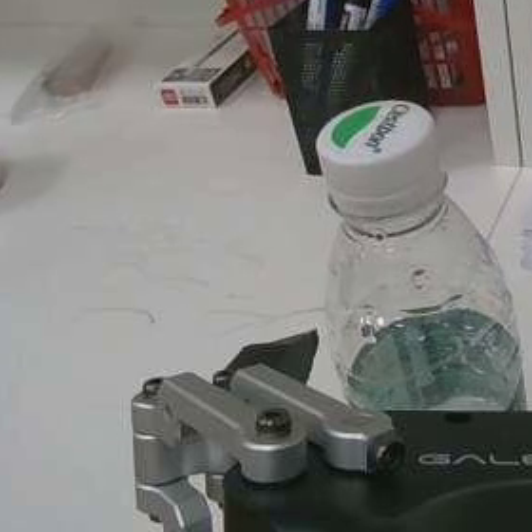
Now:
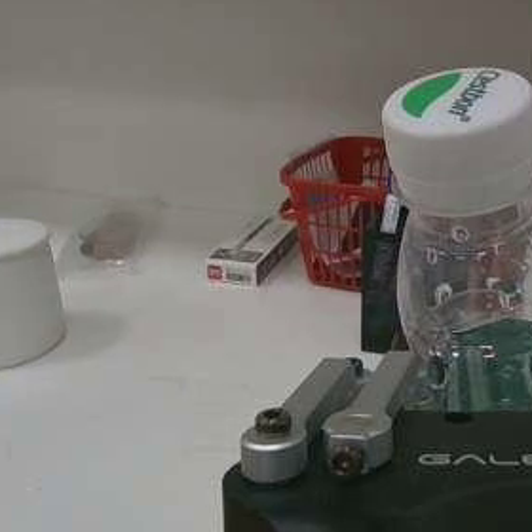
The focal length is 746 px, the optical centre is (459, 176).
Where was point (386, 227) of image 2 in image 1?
[313, 21]
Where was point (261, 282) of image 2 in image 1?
[221, 102]
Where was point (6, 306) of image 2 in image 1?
out of view
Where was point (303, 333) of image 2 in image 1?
[251, 158]
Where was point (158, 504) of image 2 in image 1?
[38, 378]
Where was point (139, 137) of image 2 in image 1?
out of view
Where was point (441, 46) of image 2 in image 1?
out of view
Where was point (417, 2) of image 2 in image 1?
out of view
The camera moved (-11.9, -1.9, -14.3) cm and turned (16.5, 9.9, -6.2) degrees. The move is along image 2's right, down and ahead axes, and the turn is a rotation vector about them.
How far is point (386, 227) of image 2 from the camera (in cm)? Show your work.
Match in image 1: (313, 21)
Lens distortion: small
With the camera's turn undone = (313, 21) rotated by (-16.5, -9.9, 6.2) degrees = (184, 214)
Parallax in x = 184 - 386 = -202 px
Pixels from centre = 184 - 459 = -275 px
Depth = (focal length × move right - pixels from centre × move ahead) / parallax = (746 × (-11.9) - (-275) × (-14.3)) / (-202) = (-8877.4 - 3932.5) / (-202) = -12809.9 / (-202) = 63.4 cm
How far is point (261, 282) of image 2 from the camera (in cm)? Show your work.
Match in image 1: (221, 102)
Lens distortion: small
With the camera's turn undone = (221, 102) rotated by (-16.5, -9.9, 6.2) degrees = (64, 286)
Parallax in x = 64 - 261 = -197 px
Pixels from centre = 64 - 459 = -395 px
Depth = (focal length × move right - pixels from centre × move ahead) / parallax = (746 × (-11.9) - (-395) × (-14.3)) / (-197) = (-8877.4 - 5648.5) / (-197) = -14525.9 / (-197) = 73.7 cm
